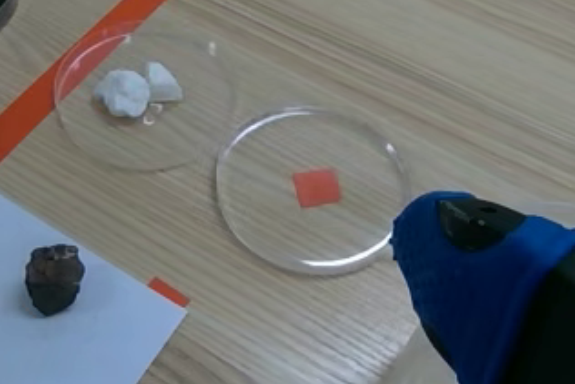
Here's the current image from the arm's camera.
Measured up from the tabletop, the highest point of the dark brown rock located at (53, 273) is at 2.1 centimetres.
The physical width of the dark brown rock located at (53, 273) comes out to 2.2 centimetres.
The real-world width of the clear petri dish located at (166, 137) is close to 9.1 centimetres.
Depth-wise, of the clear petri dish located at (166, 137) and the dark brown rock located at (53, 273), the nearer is the dark brown rock.
